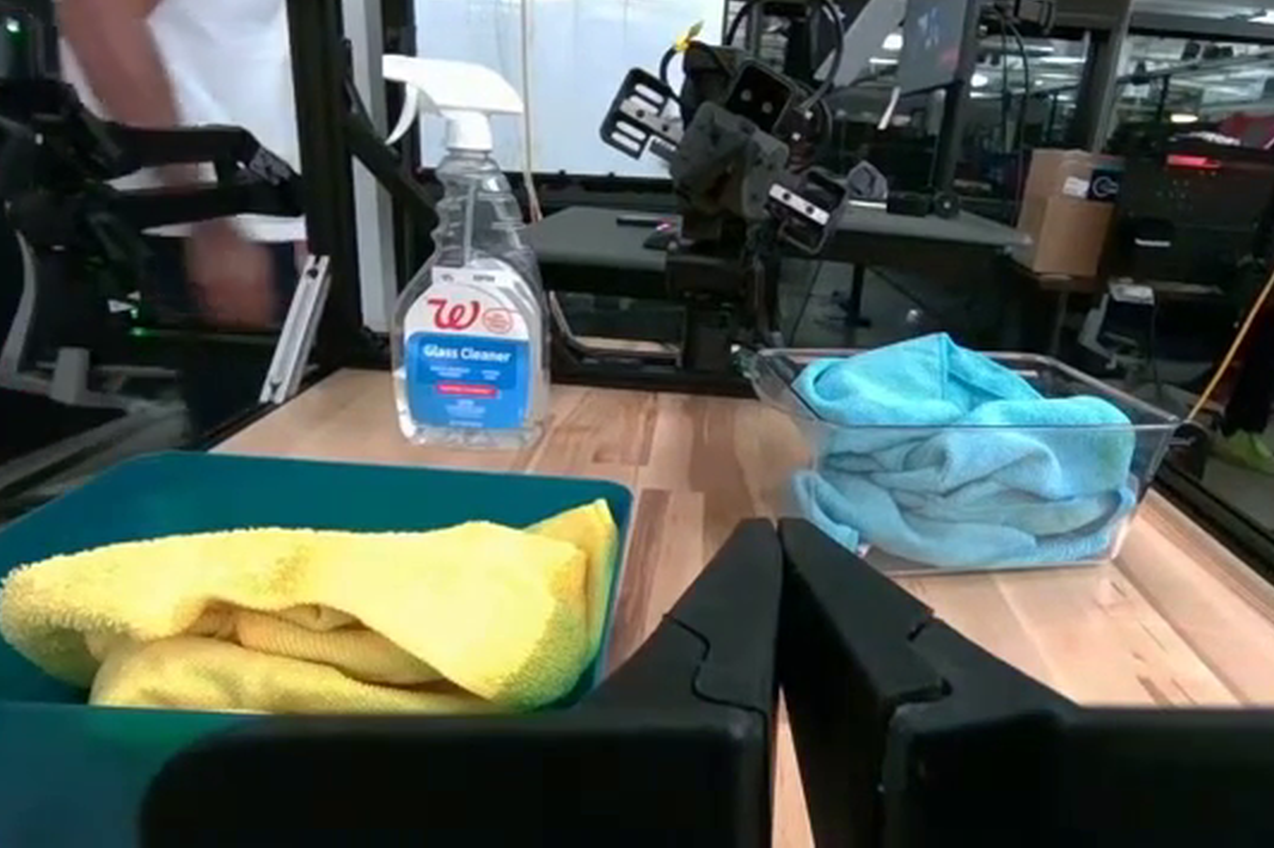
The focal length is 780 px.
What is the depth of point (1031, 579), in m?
0.481
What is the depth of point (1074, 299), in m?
2.615
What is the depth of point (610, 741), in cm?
3.4
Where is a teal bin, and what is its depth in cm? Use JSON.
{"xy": [44, 763], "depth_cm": 23.6}
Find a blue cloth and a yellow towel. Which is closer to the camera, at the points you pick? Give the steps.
Blue cloth: at (974, 469), depth ≈ 44.7 cm
Yellow towel: at (261, 619), depth ≈ 26.6 cm
Comparison: 26.6 < 44.7
Closer to the camera: yellow towel
